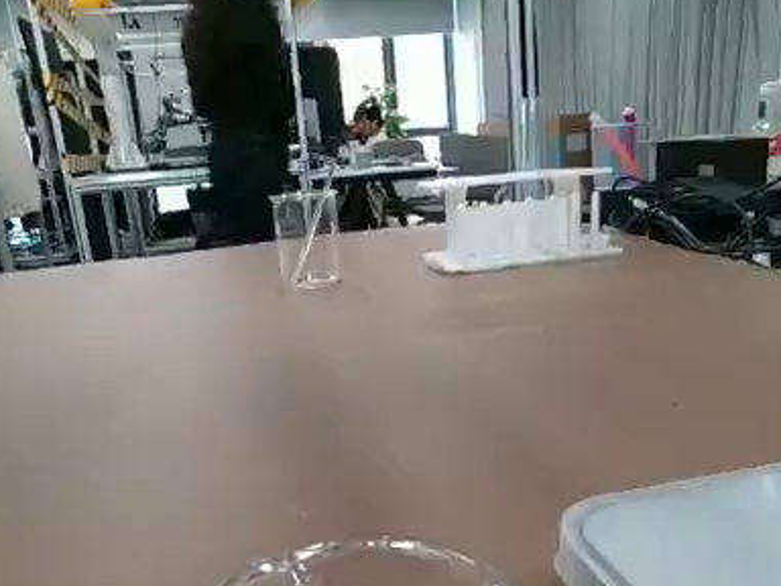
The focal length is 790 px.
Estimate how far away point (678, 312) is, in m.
0.644
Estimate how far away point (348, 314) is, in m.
0.725
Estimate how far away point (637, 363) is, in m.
0.519
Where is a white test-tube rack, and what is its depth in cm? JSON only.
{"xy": [527, 226], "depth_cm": 90.9}
